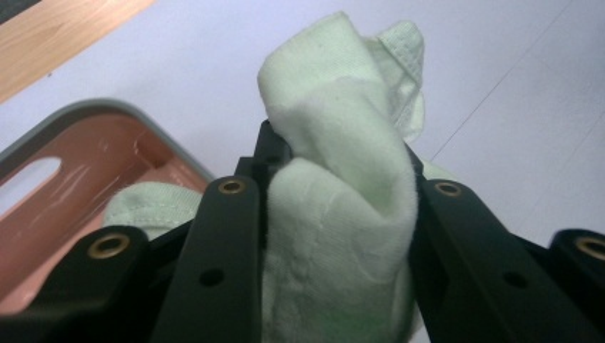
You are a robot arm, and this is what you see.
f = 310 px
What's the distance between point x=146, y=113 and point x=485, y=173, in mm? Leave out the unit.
302
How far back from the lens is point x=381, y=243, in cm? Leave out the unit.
7.0
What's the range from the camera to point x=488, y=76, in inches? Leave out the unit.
11.8
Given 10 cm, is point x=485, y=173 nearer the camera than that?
No
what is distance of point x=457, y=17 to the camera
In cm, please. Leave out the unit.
31.9
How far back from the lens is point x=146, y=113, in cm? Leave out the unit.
26.7
